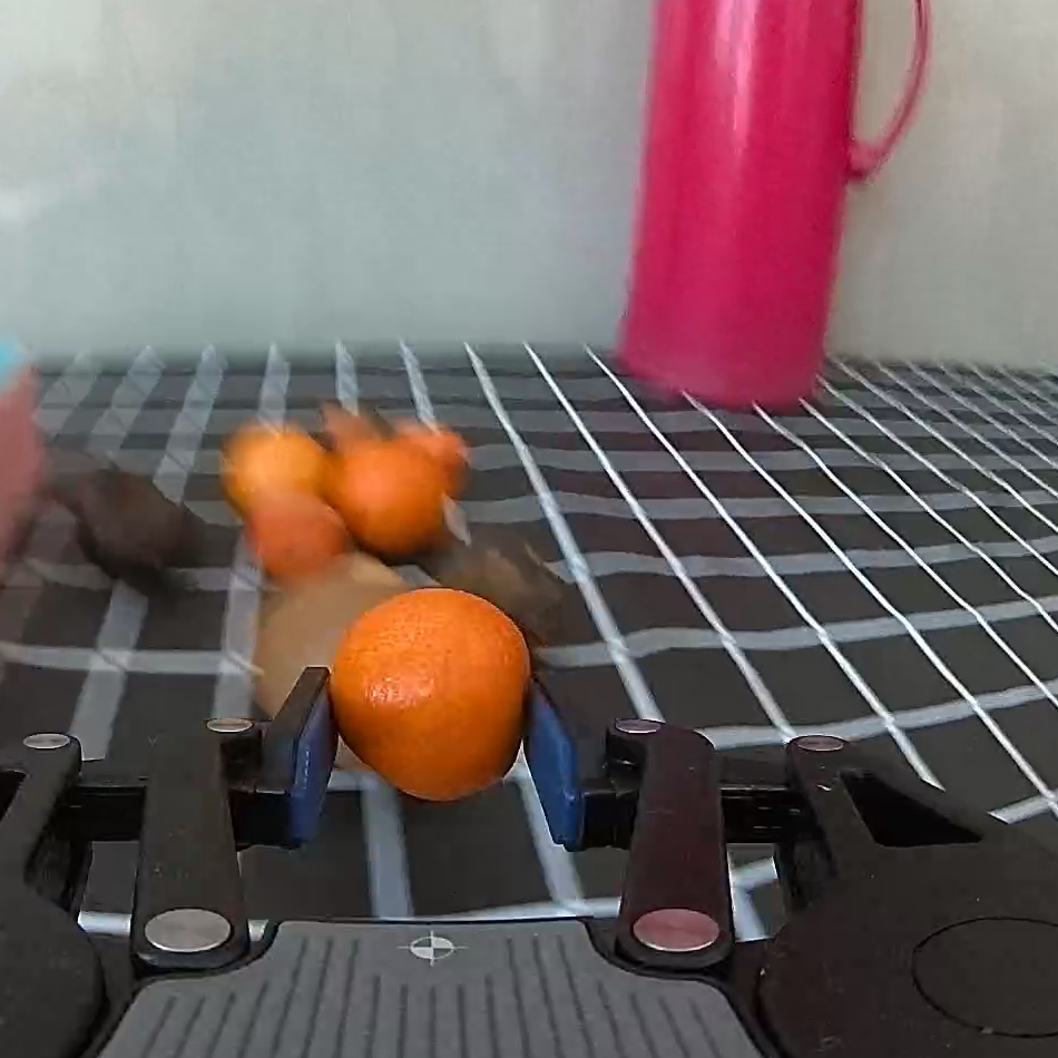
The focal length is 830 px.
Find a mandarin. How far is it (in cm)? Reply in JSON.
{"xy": [431, 693], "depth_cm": 12.1}
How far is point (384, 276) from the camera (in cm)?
52.5
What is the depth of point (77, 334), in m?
0.51
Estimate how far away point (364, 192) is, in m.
0.50
